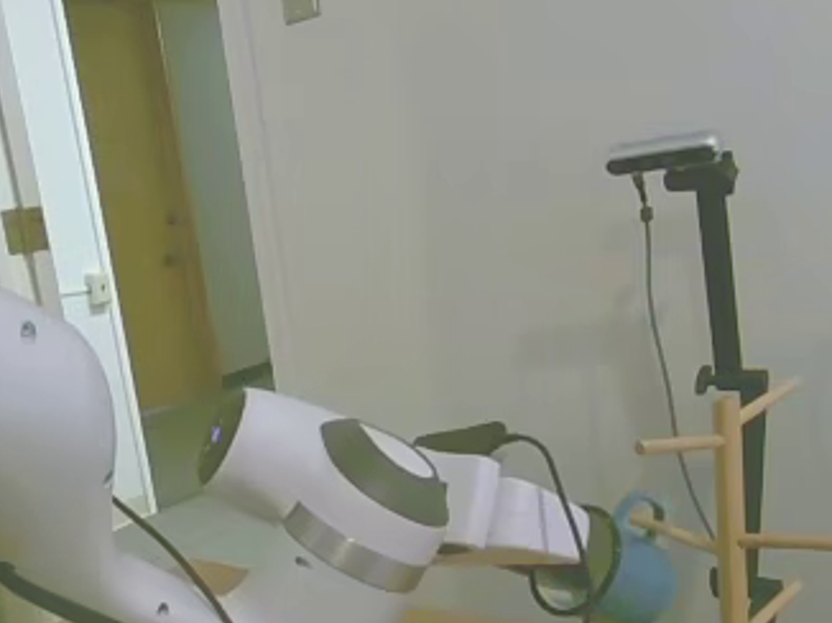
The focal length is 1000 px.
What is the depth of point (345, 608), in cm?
62.2
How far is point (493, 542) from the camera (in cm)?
67.1
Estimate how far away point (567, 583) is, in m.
0.81
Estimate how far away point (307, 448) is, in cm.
64.2
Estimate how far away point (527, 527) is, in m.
0.67
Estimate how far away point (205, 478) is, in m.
0.64
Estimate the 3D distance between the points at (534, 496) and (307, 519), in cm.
16.2
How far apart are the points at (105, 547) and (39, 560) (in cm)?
5.5
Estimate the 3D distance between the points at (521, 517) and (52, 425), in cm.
31.1
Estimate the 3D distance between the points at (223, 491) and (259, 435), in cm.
4.2
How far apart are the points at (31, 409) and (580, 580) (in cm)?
47.5
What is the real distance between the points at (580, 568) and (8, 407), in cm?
48.7
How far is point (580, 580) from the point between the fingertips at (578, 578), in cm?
1.0
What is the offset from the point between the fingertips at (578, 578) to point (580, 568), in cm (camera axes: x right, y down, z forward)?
0.0, -1.0, -0.9
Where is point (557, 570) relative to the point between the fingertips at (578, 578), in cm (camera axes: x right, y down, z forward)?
-2.4, -1.0, -3.2
